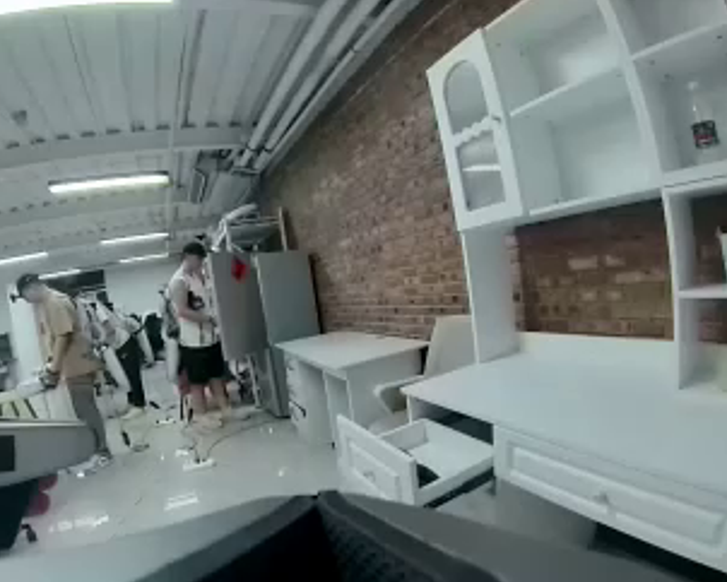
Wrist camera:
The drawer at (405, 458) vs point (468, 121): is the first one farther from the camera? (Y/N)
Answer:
N
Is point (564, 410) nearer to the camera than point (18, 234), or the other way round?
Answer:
Point (564, 410)
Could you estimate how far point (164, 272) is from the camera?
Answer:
Approx. 4.21 meters
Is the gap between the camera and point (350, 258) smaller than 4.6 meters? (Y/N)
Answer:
Y
